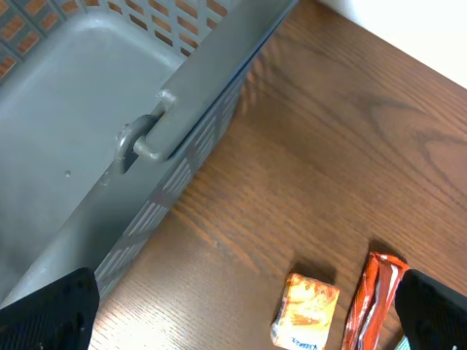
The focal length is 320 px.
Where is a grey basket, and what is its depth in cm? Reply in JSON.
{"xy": [59, 183], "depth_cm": 32.0}
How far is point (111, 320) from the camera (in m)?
0.341
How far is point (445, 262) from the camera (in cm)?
37.4
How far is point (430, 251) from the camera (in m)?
0.375
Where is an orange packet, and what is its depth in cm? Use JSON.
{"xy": [302, 325], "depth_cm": 32.1}
